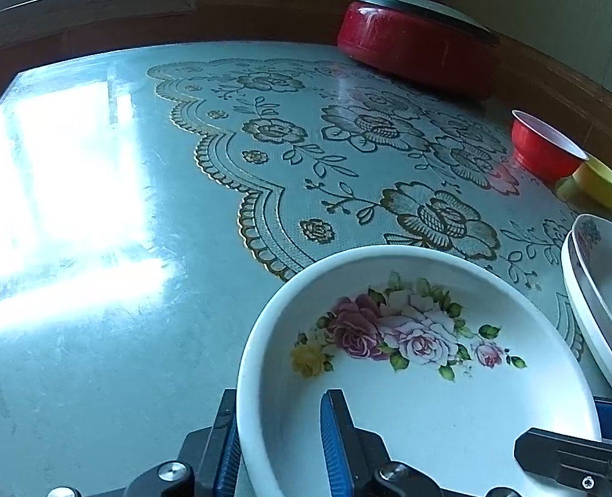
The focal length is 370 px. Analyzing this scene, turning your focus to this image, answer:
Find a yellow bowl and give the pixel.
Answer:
[597, 182]

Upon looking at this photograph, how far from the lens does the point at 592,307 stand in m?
0.168

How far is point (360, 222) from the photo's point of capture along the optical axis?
9.25 inches

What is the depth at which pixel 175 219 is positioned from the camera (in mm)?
206

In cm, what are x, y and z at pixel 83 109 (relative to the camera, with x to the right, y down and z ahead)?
(-23.1, -15.8, 32.5)

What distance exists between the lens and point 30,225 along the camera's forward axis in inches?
7.22

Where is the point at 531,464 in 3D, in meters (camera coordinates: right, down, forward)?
(0.094, 0.083, 0.111)

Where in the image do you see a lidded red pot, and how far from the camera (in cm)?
(416, 38), 53.7 cm

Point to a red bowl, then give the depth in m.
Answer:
[546, 147], 0.360 m

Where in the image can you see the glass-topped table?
(72, 243)

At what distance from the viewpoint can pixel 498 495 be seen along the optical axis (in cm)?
6.1

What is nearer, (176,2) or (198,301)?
(198,301)

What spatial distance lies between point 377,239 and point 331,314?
0.290 feet

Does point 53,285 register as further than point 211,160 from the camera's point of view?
No

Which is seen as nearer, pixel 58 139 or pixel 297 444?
pixel 297 444

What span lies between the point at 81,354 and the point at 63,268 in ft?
0.188

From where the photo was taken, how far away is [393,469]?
0.073 metres

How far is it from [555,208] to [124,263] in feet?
1.331

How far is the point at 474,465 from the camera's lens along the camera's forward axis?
0.380 ft

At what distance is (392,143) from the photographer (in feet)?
1.152

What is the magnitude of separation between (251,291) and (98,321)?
0.074 metres
